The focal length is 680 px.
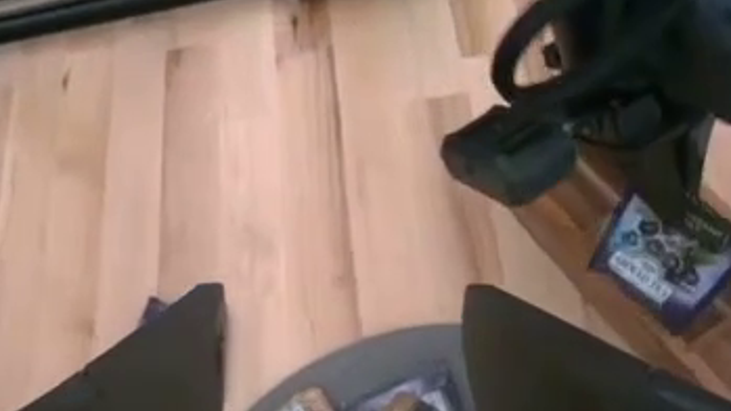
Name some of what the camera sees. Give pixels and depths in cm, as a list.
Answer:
- dark square (671,254): 36.3 cm

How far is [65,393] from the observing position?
0.066 metres

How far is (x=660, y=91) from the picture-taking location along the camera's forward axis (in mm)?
289

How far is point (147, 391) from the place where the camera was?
6.7 centimetres

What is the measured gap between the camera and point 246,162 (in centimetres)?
49.4

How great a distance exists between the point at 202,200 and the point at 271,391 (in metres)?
0.147

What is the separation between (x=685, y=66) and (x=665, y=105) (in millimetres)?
30

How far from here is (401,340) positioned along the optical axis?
428 millimetres

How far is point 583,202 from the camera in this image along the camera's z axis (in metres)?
0.436

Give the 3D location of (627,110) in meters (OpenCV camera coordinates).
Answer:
(0.106, -0.039, 0.291)

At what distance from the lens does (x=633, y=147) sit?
0.980 feet

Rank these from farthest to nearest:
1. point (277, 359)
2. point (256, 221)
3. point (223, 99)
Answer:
point (223, 99) → point (256, 221) → point (277, 359)

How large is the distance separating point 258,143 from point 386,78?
0.106 meters

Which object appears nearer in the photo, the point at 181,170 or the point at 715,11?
the point at 715,11

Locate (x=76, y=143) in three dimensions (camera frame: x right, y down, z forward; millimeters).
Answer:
(-232, -49, 520)

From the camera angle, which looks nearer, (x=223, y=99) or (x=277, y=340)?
(x=277, y=340)

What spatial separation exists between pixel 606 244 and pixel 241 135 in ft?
0.866

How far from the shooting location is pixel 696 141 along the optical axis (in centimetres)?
32.1
